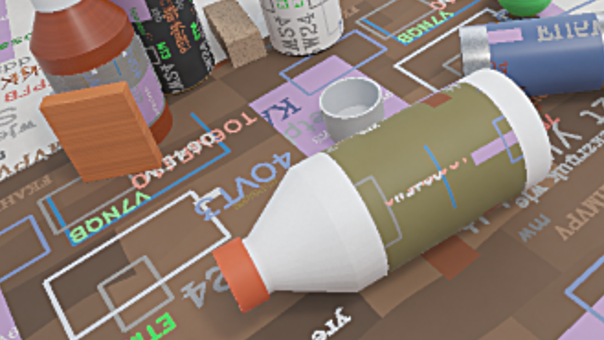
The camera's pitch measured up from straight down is 46 degrees.
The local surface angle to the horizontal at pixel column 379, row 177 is 26 degrees.
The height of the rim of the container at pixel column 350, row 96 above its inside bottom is 0.02m.
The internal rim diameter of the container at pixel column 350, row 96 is 0.03m.
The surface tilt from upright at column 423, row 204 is 28 degrees.
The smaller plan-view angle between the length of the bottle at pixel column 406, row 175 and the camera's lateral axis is 27 degrees.
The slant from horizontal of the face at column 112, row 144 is 90 degrees.
